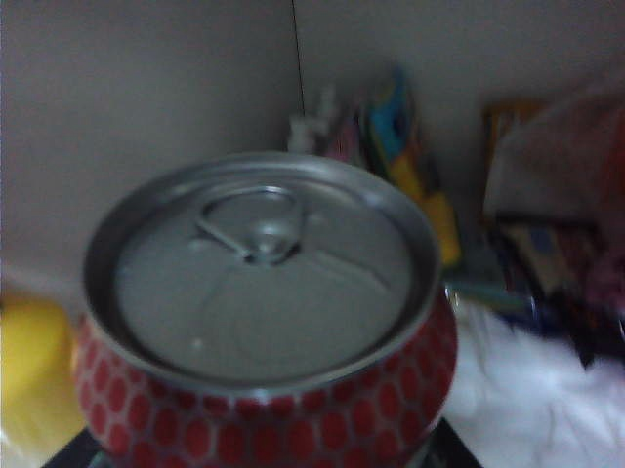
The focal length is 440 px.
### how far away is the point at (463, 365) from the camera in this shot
Depth: 14.1 in.

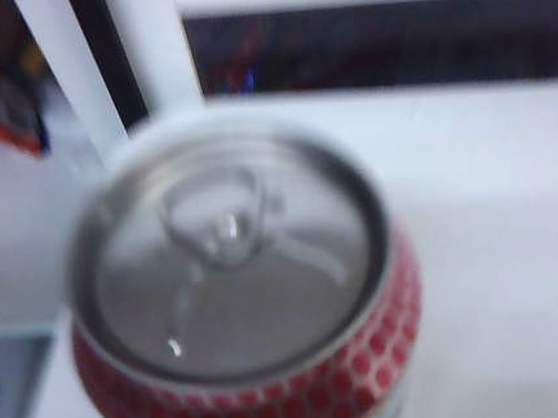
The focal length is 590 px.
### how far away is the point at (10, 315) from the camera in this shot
Depth: 23.8 in.

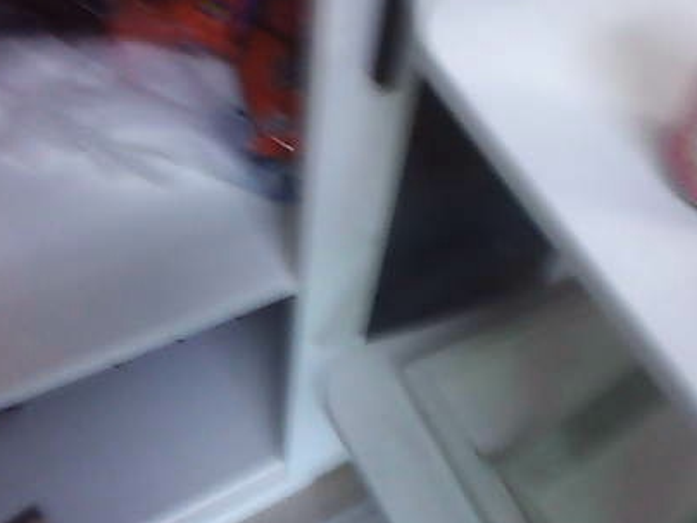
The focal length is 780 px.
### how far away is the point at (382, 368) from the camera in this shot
Depth: 28.9 in.

